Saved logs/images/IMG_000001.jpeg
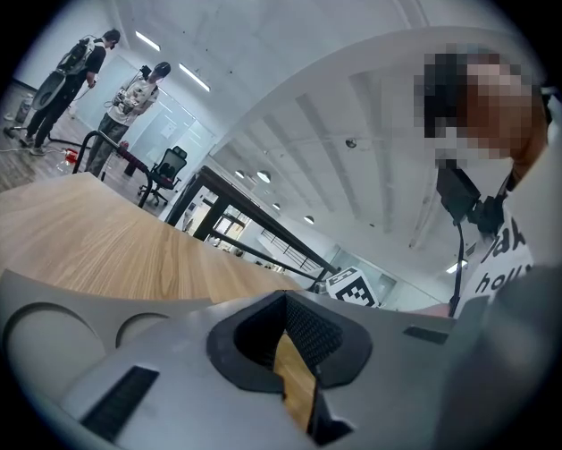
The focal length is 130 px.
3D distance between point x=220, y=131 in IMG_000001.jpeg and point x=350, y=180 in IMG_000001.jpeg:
15.9 feet
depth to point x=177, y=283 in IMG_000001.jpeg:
0.8 feet
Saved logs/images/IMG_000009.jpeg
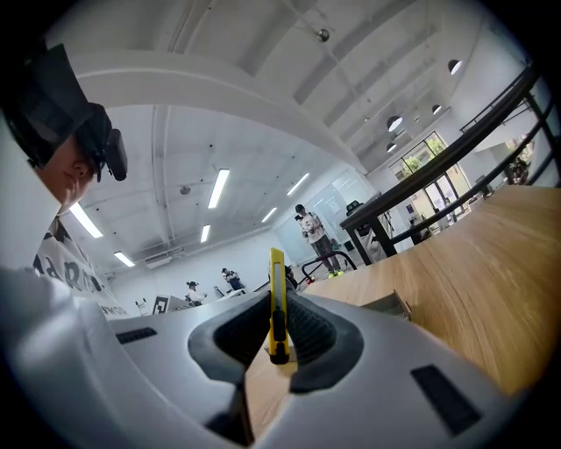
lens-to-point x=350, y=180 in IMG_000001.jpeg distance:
13.3 feet
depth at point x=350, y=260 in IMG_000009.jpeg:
3.2 feet
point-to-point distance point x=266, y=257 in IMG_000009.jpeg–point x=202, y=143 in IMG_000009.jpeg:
17.0 feet
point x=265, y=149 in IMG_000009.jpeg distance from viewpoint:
11.2 feet
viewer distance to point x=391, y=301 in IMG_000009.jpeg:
0.9 feet
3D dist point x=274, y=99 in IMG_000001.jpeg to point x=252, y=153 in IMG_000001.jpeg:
16.4 feet
